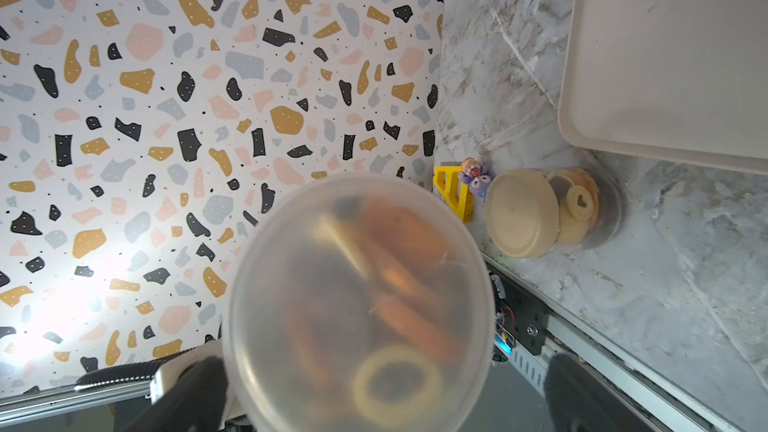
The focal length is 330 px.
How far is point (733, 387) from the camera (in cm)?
25.6
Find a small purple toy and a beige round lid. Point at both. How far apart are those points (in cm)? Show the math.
Small purple toy: pixel (474, 175), depth ~ 52.3 cm
Beige round lid: pixel (519, 200), depth ~ 31.1 cm
Difference in the image plane ~ 3.0 cm
Depth difference = 52.3 - 31.1 = 21.2 cm
Straight-line distance = sqrt(difference in the image plane**2 + depth difference**2) = sqrt(3.0**2 + 21.2**2) = 21.4 cm
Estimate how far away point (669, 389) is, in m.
0.298
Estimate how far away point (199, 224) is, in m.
0.658
